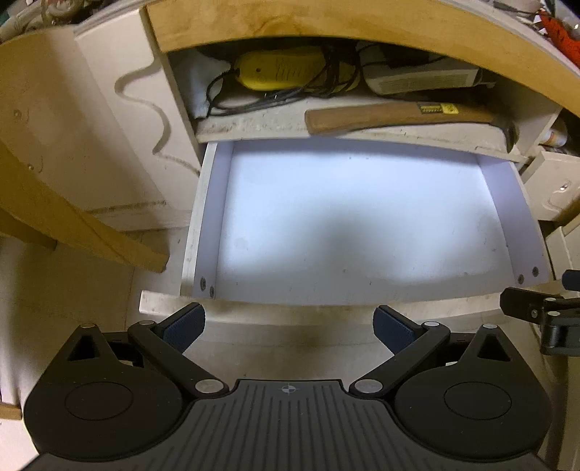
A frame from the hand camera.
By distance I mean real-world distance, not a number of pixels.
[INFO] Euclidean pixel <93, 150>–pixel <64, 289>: 32.5 centimetres
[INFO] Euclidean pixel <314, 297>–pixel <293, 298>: 2.3 centimetres
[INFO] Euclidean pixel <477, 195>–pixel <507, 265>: 11.7 centimetres
